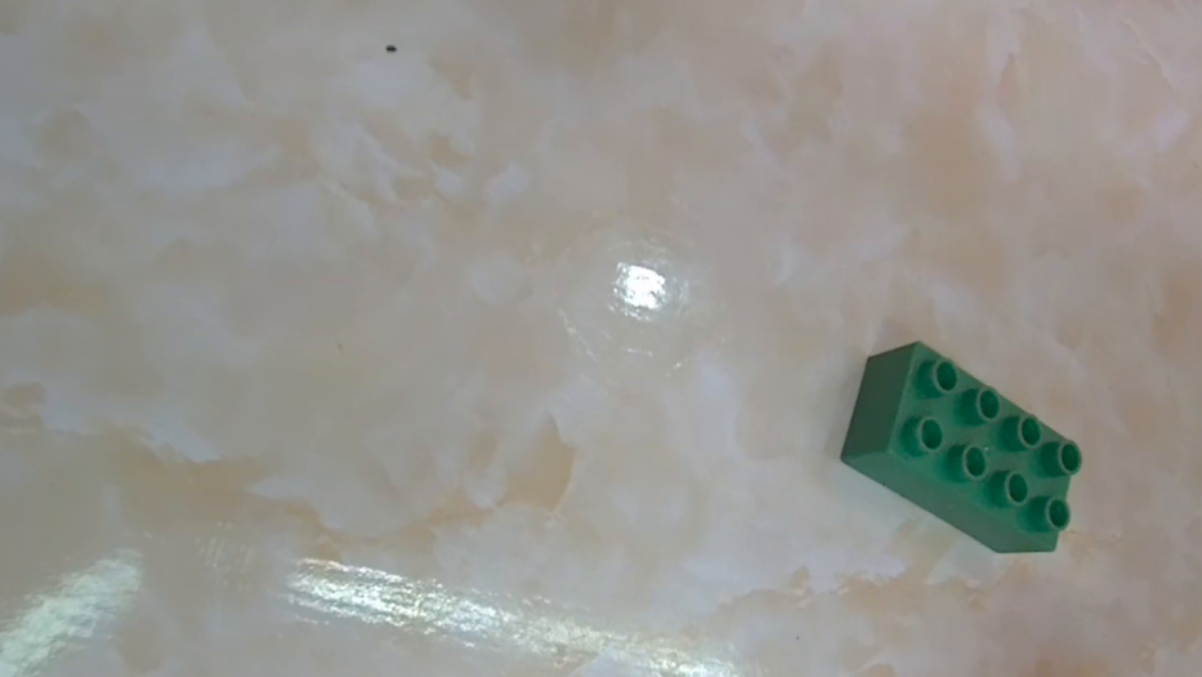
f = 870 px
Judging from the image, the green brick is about 0.07 m long.
